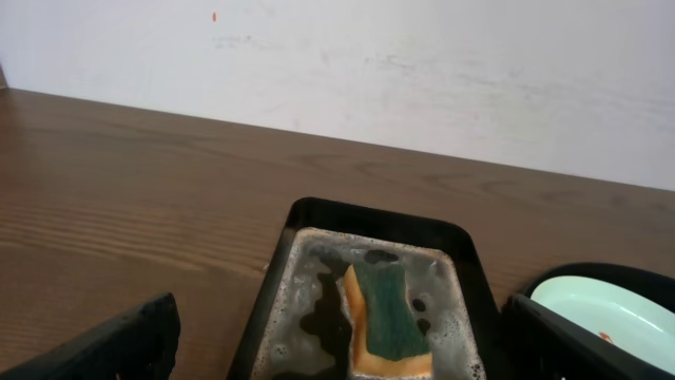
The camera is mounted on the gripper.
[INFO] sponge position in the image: (387, 316)
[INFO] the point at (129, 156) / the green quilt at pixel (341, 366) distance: Not in view
